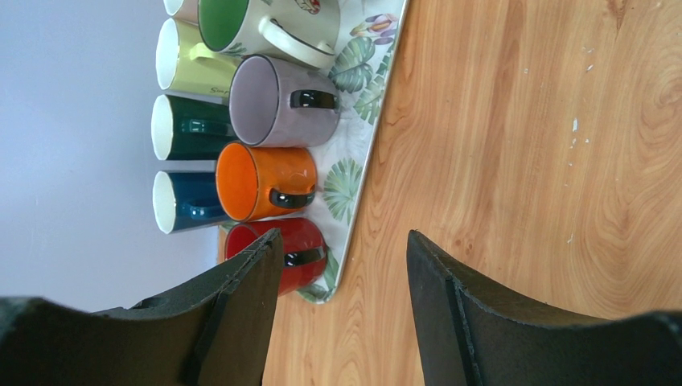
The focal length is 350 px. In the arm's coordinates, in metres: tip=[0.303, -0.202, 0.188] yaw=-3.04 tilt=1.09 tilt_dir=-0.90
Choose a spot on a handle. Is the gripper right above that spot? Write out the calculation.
Handle: pixel (314, 55)
Spot straight below the gripper: (504, 213)
Gap right in the picture ≈ -0.138 m
Gap up in the picture ≈ 0.135 m
Picture right, in the arm's axes = (cos(yaw), sin(yaw)) = (cos(-3.04), sin(-3.04)) = (-0.995, -0.101)
Picture up, in the arm's axes = (-sin(yaw), cos(yaw)) = (0.101, -0.995)
Move = gap right × picture right + gap up × picture up = -0.138 × (-0.995, -0.101) + 0.135 × (0.101, -0.995) = (0.151, -0.120) m
Goal = tip + move = (0.303, -0.202) + (0.151, -0.120) = (0.454, -0.322) m
Length of the move = √(0.151² + (-0.120)²) = 0.193 m
Lined up (within 0.02 m)? 0.193 ≥ 0.02, so no
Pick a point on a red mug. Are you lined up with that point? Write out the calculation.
Red mug: pixel (301, 235)
Spot straight below the gripper: (504, 213)
Gap right in the picture ≈ -0.202 m
Gap up in the picture ≈ -0.037 m
Picture right, in the arm's axes = (cos(yaw), sin(yaw)) = (cos(-3.04), sin(-3.04)) = (-0.995, -0.101)
Picture up, in the arm's axes = (-sin(yaw), cos(yaw)) = (0.101, -0.995)
Move = gap right × picture right + gap up × picture up = -0.202 × (-0.995, -0.101) + (-0.037) × (0.101, -0.995) = (0.197, 0.057) m
Goal = tip + move = (0.303, -0.202) + (0.197, 0.057) = (0.500, -0.145) m
Length of the move = √(0.197² + 0.057²) = 0.205 m
Lined up (within 0.02 m)? 0.205 ≥ 0.02, so no
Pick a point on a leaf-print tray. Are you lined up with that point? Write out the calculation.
Leaf-print tray: pixel (359, 74)
Spot straight below the gripper: (504, 213)
Gap right in the picture ≈ -0.146 m
Gap up in the picture ≈ 0.135 m
Picture right, in the arm's axes = (cos(yaw), sin(yaw)) = (cos(-3.04), sin(-3.04)) = (-0.995, -0.101)
Picture up, in the arm's axes = (-sin(yaw), cos(yaw)) = (0.101, -0.995)
Move = gap right × picture right + gap up × picture up = -0.146 × (-0.995, -0.101) + 0.135 × (0.101, -0.995) = (0.159, -0.120) m
Goal = tip + move = (0.303, -0.202) + (0.159, -0.120) = (0.462, -0.322) m
Length of the move = √(0.159² + (-0.120)²) = 0.199 m
Lined up (within 0.02 m)? 0.199 ≥ 0.02, so no
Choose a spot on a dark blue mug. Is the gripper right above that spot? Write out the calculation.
Dark blue mug: pixel (188, 208)
Spot straight below the gripper: (504, 213)
Gap right in the picture ≈ -0.331 m
Gap up in the picture ≈ -0.012 m
Picture right, in the arm's axes = (cos(yaw), sin(yaw)) = (cos(-3.04), sin(-3.04)) = (-0.995, -0.101)
Picture up, in the arm's axes = (-sin(yaw), cos(yaw)) = (0.101, -0.995)
Move = gap right × picture right + gap up × picture up = -0.331 × (-0.995, -0.101) + (-0.012) × (0.101, -0.995) = (0.328, 0.045) m
Goal = tip + move = (0.303, -0.202) + (0.328, 0.045) = (0.631, -0.157) m
Length of the move = √(0.328² + 0.045²) = 0.331 m
Lined up (within 0.02 m)? 0.331 ≥ 0.02, so no
